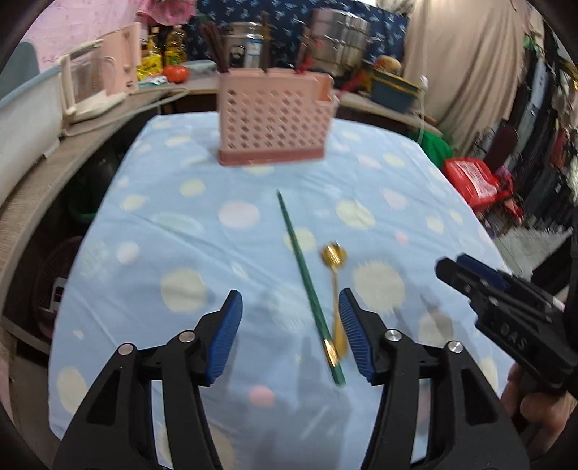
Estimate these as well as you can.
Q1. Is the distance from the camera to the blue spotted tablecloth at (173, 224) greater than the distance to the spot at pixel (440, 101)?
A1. No.

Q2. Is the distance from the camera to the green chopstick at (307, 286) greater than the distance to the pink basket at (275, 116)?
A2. No.

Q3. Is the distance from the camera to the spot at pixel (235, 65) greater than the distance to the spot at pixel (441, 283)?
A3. Yes.

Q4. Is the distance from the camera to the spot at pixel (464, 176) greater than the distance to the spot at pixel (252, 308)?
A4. Yes.

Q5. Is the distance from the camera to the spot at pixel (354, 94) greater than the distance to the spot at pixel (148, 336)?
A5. Yes.

